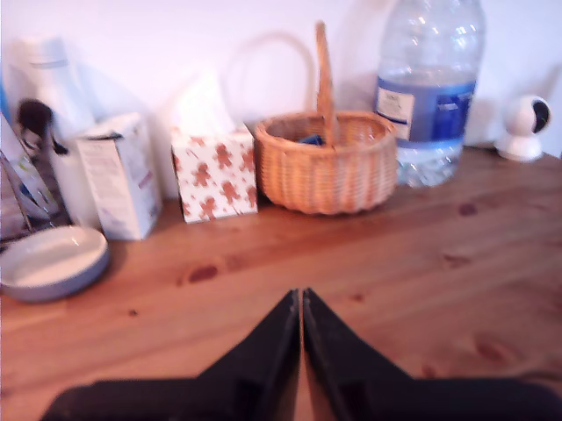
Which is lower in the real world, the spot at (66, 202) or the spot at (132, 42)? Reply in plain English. It's the spot at (66, 202).
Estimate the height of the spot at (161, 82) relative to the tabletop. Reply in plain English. Its height is 19.1 cm.
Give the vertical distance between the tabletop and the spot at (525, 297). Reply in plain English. It's 0.0 cm up.
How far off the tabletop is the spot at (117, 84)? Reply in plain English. Its height is 19.4 cm.
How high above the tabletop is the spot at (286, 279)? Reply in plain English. It's 0.0 cm up.
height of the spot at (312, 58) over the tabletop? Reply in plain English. Its height is 20.5 cm.
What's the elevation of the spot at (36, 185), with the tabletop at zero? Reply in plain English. It's 8.8 cm up.
